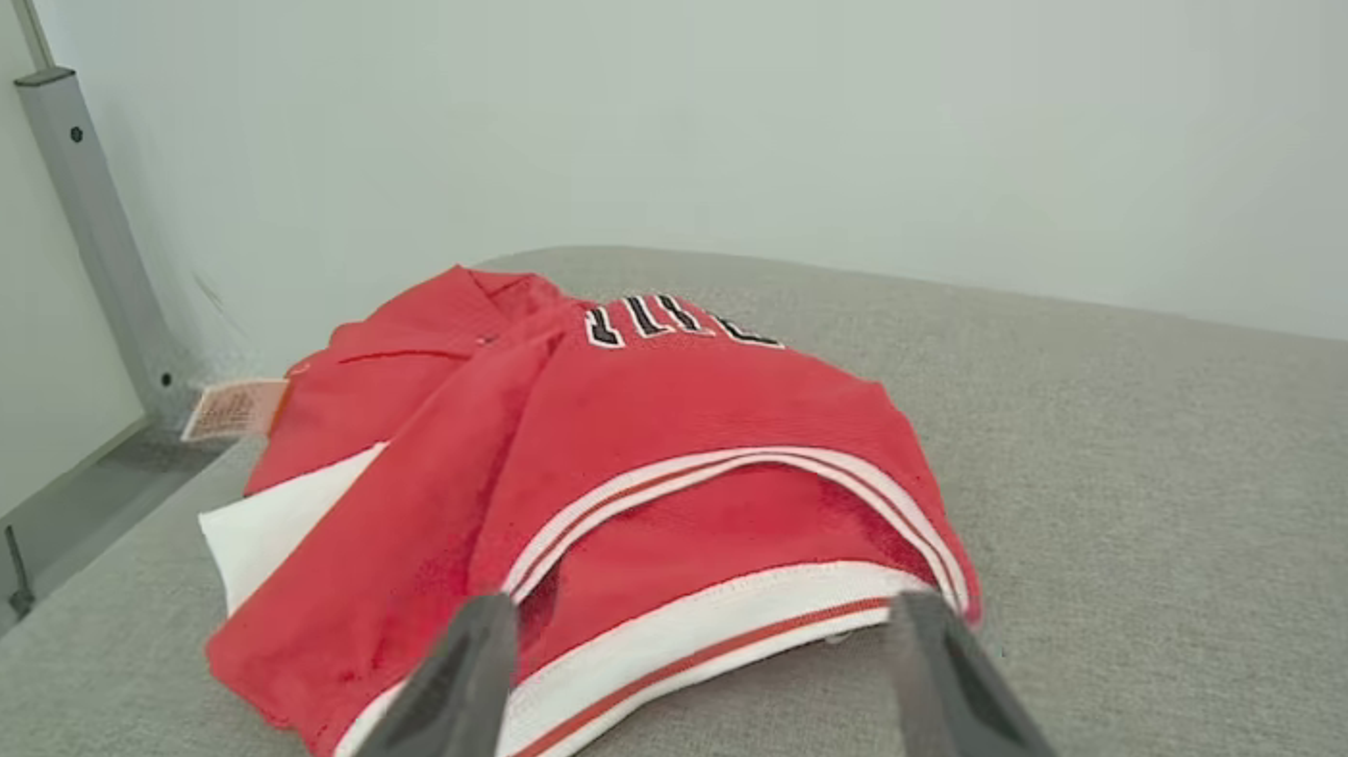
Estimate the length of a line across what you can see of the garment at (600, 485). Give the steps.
True span ≈ 19.4 cm
Edge pixels: (226, 621), (875, 386)
Apparent span = √((875 - 226)² + (621 - 386)²) = 690 px
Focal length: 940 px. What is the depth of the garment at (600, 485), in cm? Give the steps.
Depth = focal length · true span / apparent span = 940 · 19.4 / 690 = 26.4 cm
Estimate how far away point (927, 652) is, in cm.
9.0
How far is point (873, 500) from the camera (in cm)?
24.5
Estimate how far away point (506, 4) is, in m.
0.604
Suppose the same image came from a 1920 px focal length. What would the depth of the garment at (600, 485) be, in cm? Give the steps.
Depth = focal length · true span / apparent span = 1920 · 19.4 / 690 = 54.0 cm
